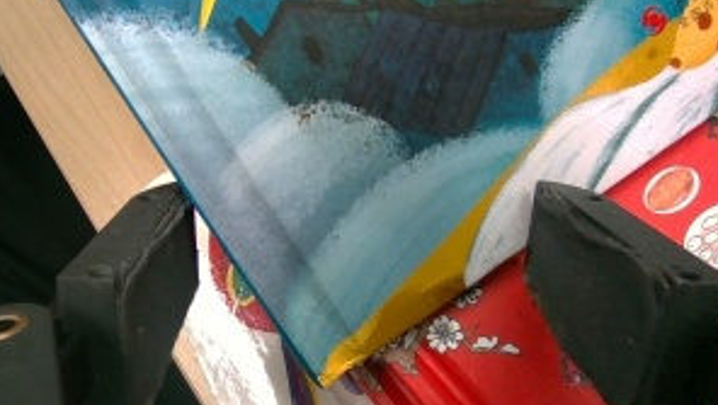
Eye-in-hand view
Query: dist pixel (352, 328) to pixel (498, 180) in centimetres?
Result: 3.6
Query: Determine the distance from pixel (13, 284) to pixel (139, 30). (in centimetres)
Result: 18.4
Query: How far back from the lens is pixel (13, 284) in centimetres?
Result: 21.4
